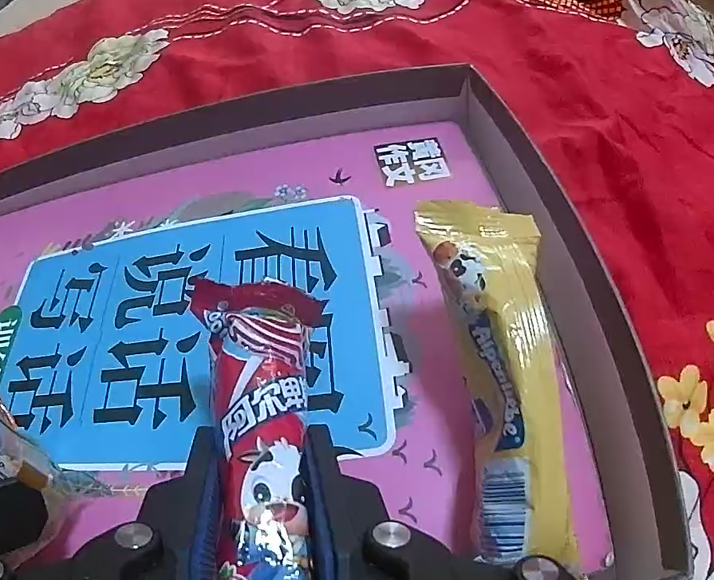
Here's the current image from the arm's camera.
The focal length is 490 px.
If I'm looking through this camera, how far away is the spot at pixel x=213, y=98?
~27.3 cm.
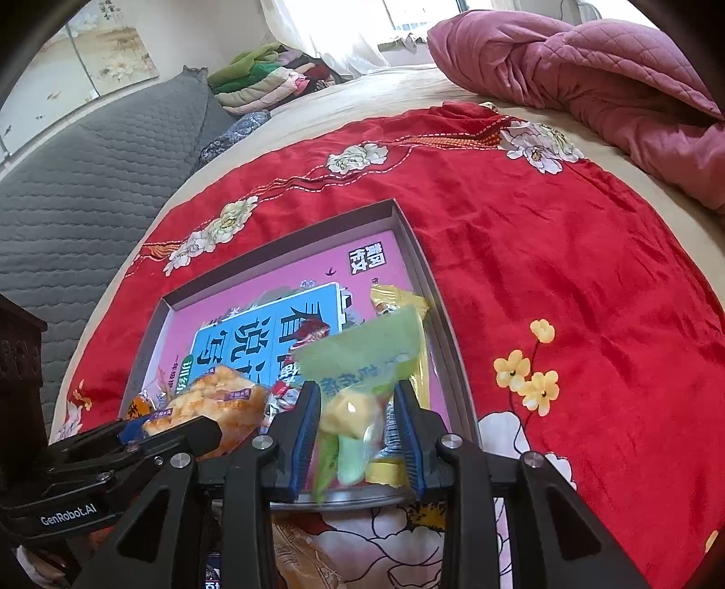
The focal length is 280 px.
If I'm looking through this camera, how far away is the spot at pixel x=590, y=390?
~11.8 cm.
